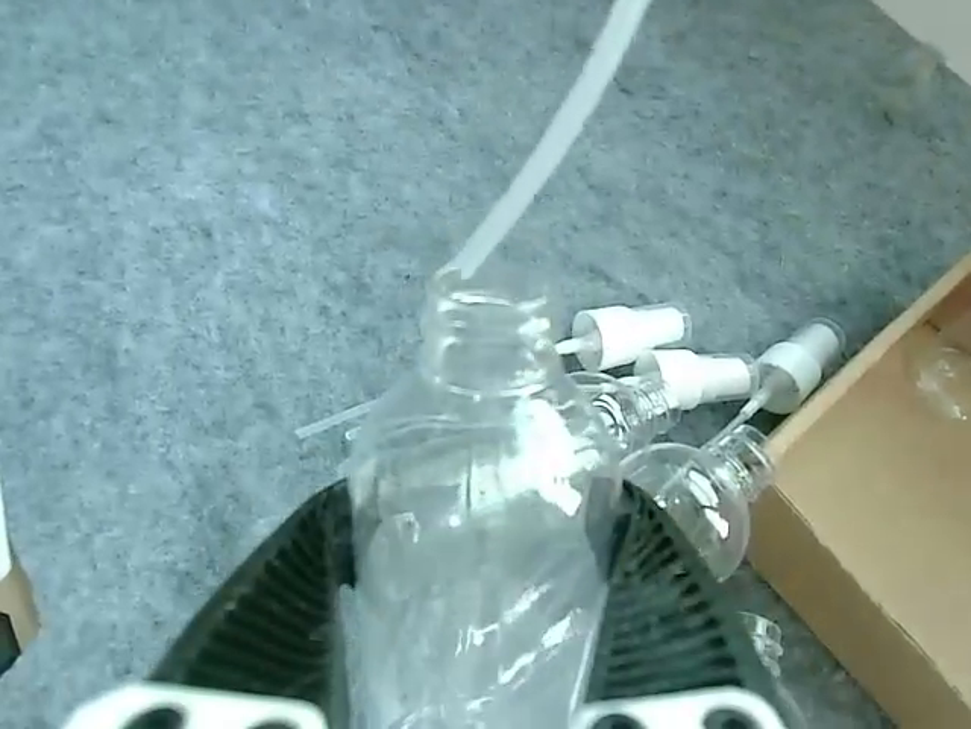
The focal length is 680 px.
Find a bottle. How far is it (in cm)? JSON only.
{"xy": [483, 470], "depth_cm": 11.1}
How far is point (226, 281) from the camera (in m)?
0.246
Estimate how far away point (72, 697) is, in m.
0.178
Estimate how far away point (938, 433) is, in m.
0.266
